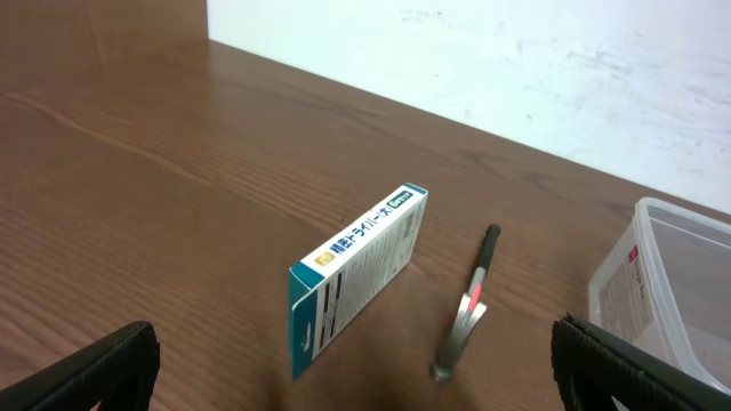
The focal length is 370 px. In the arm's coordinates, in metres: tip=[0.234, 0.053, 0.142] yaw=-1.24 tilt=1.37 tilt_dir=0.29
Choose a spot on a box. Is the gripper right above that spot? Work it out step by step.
Box: at (351, 266)
Going straight down, the gripper lands: below the picture
Gap right in the picture: about 0.008 m
Gap up in the picture: about 0.103 m
Picture right, in the arm's axes = (cos(yaw), sin(yaw)) = (cos(-1.24), sin(-1.24)) = (0.325, -0.946)
Picture up, in the arm's axes = (-sin(yaw), cos(yaw)) = (0.946, 0.325)
Move = gap right * picture right + gap up * picture up = 0.008 * (0.325, -0.946) + 0.103 * (0.946, 0.325) = (0.100, 0.026) m
New position = tip + move = (0.234, 0.053) + (0.100, 0.026) = (0.334, 0.079) m
Length of the move = sqrt(0.100^2 + 0.026^2) = 0.103 m
Lined up (within 0.02 m)? 0.103 >= 0.02, so no
